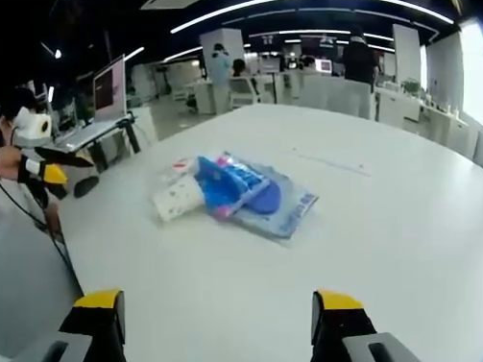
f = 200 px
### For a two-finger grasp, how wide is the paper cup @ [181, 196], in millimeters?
About 53 mm

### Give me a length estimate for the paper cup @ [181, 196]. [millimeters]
About 82 mm

